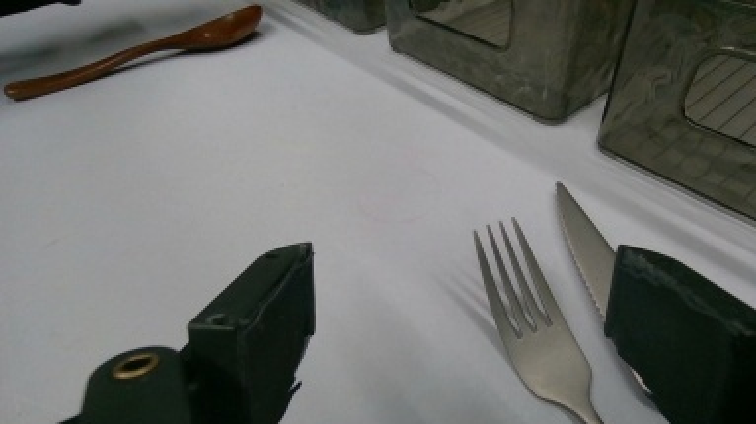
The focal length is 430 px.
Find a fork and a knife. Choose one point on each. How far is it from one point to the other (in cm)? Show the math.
Fork: pixel (537, 332), depth ≈ 14.6 cm
Knife: pixel (583, 241), depth ≈ 17.1 cm
Gap across the image ≈ 4.0 cm
Depth gap = 17.1 − 14.6 = 2.5 cm
Straight-line distance = √(gap across the image² + depth gap²) = √(4.0² + 2.5²) = 4.7 cm
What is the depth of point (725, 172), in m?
0.173
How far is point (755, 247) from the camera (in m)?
0.162
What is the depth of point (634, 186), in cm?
19.1
